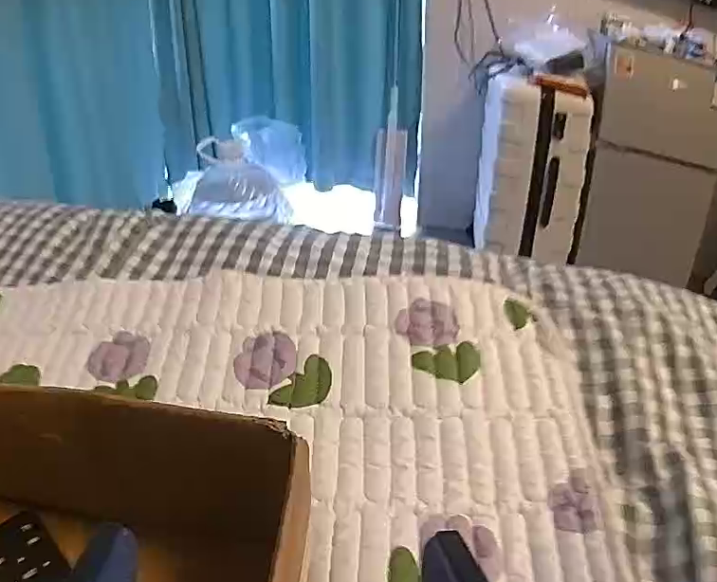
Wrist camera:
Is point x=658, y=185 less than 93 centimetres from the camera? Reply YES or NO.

NO

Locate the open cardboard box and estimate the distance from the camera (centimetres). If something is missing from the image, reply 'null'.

x=90, y=432, 21.7 centimetres

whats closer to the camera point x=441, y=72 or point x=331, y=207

point x=441, y=72

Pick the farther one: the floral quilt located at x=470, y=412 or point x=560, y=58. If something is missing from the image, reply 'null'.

point x=560, y=58

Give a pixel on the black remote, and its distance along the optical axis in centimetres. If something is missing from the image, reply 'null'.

x=24, y=555, 23.4 centimetres

